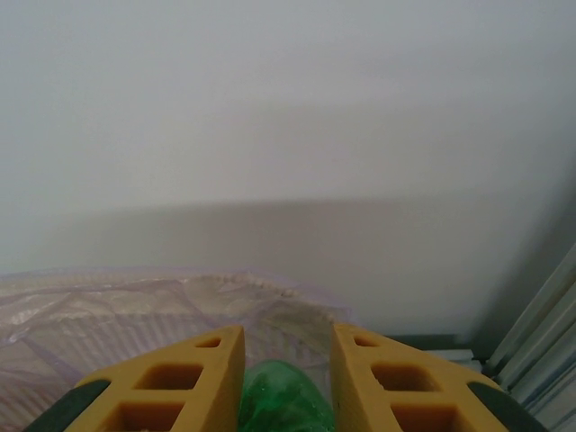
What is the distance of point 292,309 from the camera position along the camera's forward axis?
13.1 cm

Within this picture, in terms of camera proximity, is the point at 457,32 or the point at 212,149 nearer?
the point at 457,32

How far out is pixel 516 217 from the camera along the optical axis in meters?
0.350

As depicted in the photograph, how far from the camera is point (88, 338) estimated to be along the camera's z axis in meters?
0.154

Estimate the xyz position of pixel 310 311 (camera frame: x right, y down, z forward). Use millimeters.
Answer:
(9, 35, 127)

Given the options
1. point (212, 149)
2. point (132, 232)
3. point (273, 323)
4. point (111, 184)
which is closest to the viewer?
point (273, 323)

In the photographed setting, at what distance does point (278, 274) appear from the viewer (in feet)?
1.331

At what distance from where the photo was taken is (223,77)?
25.7 centimetres

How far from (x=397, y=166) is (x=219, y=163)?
0.155 m

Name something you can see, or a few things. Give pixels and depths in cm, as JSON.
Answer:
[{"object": "green bottle", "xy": [279, 400], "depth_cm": 10.0}]

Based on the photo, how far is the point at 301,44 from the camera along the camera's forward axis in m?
0.242

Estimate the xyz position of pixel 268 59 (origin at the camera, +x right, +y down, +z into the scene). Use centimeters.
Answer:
(-1.2, -10.8, 24.8)

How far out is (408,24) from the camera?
233 millimetres

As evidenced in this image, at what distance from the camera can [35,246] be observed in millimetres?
374

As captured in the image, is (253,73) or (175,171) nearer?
(253,73)

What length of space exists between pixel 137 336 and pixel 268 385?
7.9cm

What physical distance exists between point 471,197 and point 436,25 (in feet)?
0.543

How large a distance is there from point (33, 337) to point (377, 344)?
5.79 inches
